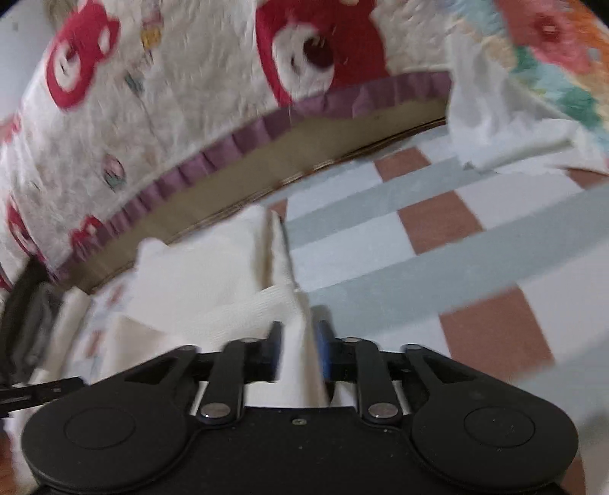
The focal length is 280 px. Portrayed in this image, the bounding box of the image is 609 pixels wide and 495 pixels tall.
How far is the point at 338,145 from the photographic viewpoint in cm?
42.6

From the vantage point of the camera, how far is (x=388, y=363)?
0.280 ft

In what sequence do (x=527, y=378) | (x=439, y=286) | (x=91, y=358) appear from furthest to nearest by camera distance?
1. (x=91, y=358)
2. (x=439, y=286)
3. (x=527, y=378)

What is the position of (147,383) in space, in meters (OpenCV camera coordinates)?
(-0.044, 0.034, 0.070)

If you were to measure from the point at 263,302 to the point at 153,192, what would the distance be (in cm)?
40.3

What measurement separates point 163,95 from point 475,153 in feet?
1.521

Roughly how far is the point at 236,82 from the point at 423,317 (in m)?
0.398

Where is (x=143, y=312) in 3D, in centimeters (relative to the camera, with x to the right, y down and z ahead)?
(-21.7, 6.5, 35.3)

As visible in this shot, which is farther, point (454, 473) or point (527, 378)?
point (527, 378)

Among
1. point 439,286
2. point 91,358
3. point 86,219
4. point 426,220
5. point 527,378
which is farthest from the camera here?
point 86,219

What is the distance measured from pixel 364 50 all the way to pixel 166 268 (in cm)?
43.1

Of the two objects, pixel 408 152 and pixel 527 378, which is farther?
pixel 408 152

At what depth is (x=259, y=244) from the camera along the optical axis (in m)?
0.329

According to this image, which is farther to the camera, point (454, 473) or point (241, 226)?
point (241, 226)

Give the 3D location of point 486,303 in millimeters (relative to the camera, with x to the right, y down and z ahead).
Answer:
(136, 28, 175)

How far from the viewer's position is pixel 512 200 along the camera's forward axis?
21.6 centimetres

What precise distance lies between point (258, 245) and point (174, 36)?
35.8 cm

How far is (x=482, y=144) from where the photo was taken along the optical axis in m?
0.282

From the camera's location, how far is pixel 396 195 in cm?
31.0

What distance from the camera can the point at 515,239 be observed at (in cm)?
19.1

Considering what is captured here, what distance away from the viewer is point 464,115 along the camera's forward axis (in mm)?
308

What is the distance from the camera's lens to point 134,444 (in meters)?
0.040

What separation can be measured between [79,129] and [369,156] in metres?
0.550
